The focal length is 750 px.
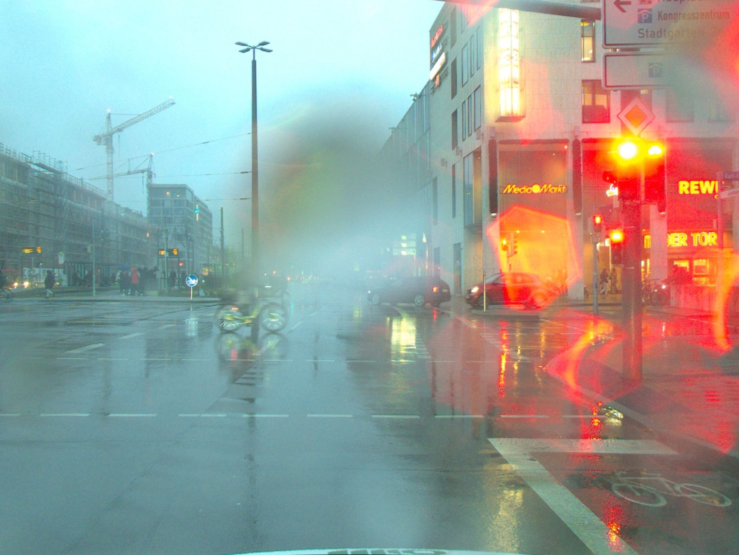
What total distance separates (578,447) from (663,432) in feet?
3.98

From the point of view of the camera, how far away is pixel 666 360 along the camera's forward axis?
12.9 meters

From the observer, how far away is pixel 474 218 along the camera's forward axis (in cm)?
4868

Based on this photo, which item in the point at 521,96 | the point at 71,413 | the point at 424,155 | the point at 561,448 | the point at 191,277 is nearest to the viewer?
the point at 561,448

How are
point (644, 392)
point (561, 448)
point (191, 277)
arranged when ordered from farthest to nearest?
point (191, 277), point (644, 392), point (561, 448)

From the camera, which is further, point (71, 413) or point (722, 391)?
point (722, 391)

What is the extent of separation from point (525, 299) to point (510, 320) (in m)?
9.10

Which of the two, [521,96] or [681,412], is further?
[521,96]

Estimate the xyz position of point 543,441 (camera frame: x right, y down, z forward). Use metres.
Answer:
(1.61, 1.44, 6.93)

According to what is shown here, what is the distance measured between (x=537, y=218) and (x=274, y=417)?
141 ft

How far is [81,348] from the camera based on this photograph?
13.9 m

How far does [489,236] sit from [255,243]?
559 inches

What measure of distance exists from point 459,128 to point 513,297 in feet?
73.4

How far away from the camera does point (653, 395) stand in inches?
372

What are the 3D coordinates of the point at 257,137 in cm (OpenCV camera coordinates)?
(-684, -820, 4556)

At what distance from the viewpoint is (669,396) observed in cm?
954

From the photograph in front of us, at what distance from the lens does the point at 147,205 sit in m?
38.2

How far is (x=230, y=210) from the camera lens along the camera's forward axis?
39.2m

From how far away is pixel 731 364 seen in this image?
37.5 feet

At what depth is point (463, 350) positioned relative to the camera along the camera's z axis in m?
51.1

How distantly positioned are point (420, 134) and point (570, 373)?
45954 millimetres

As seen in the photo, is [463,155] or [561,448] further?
[463,155]

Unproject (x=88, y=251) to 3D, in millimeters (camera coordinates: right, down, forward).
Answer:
(-16997, -1487, 44696)
